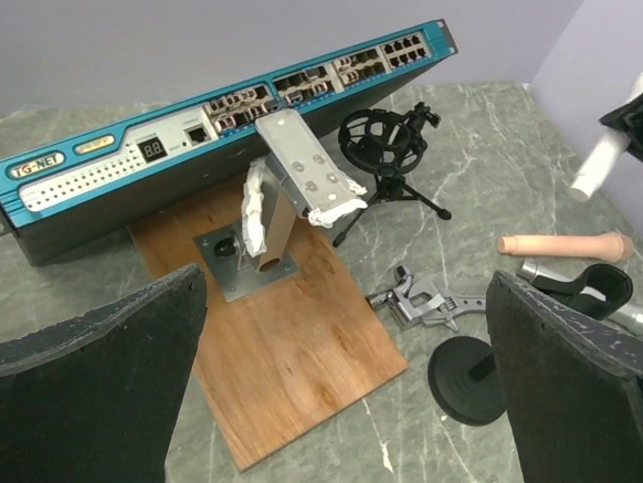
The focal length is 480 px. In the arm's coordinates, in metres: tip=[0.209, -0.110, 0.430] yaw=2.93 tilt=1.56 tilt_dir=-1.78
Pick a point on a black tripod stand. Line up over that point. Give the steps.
Black tripod stand: pixel (381, 140)
Where the gripper would land: below the image
Gap right in the image ≈ 0.082 m
Gap up in the image ≈ 0.313 m
Image right, in the arm's axes = (cos(yaw), sin(yaw)) = (cos(2.93), sin(2.93)) = (-0.978, 0.210)
Image up, in the arm's axes = (-sin(yaw), cos(yaw)) = (-0.210, -0.978)
Move = gap right × image right + gap up × image up = 0.082 × (-0.978, 0.210) + 0.313 × (-0.210, -0.978) = (-0.146, -0.289) m
New position = tip + move = (0.209, -0.110) + (-0.146, -0.289) = (0.063, -0.399) m
Length of the move = √((-0.146)² + (-0.289)²) = 0.324 m
Lined up already (within 0.02 m)? 0.324 ≥ 0.02, so no
